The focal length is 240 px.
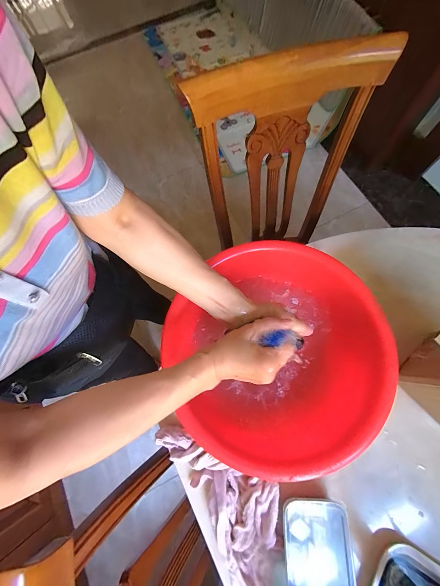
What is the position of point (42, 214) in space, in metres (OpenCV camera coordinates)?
(-0.160, -0.071, 0.215)

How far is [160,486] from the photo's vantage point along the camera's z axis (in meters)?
1.18

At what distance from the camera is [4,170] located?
176 mm

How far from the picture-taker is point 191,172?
167.2cm

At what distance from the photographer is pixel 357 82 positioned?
0.52 metres

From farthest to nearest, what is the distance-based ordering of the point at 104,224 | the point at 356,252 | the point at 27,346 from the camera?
the point at 356,252 > the point at 104,224 > the point at 27,346

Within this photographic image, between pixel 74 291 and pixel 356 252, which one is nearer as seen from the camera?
pixel 74 291

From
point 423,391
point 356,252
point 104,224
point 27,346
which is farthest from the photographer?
point 356,252

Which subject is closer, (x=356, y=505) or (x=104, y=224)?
(x=104, y=224)

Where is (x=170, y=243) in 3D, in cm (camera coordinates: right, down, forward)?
(-6.9, -6.9, 33.0)

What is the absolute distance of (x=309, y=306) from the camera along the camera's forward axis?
1.701 ft

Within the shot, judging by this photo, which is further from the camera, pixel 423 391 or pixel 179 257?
pixel 423 391

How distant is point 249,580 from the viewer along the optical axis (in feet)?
1.33

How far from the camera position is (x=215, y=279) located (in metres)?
0.35

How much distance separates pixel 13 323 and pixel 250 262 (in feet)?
1.25

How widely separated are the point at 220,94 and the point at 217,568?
0.86 m

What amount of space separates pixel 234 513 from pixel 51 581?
27.4 centimetres

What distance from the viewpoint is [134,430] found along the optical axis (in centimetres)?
26.5

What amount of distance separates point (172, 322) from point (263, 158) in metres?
0.52

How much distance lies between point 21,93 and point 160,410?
0.31m

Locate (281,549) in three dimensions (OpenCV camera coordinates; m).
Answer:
(0.106, 0.444, 0.411)

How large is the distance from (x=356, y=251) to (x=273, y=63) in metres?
0.45

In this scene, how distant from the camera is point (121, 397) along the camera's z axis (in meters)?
0.27
